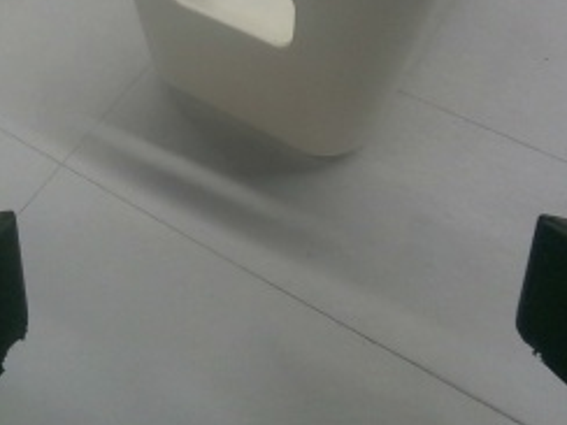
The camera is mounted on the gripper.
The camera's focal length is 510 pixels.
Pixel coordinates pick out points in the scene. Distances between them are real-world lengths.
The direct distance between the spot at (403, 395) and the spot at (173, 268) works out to 3.2 inches.
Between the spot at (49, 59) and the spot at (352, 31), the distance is 5.4 inches.
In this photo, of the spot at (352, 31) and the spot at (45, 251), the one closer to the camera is the spot at (352, 31).
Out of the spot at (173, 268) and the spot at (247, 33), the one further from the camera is the spot at (173, 268).
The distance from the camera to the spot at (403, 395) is 6.1 inches.
